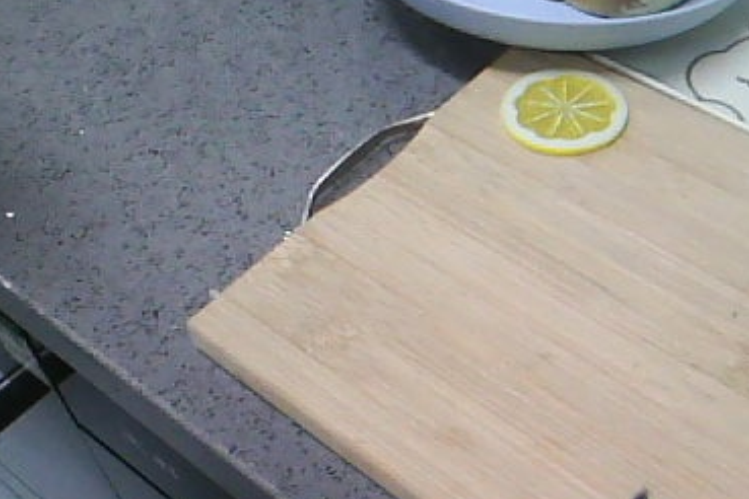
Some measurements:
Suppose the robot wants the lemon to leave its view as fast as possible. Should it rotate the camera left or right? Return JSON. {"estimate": "left"}
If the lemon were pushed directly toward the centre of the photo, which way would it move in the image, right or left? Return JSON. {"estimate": "left"}
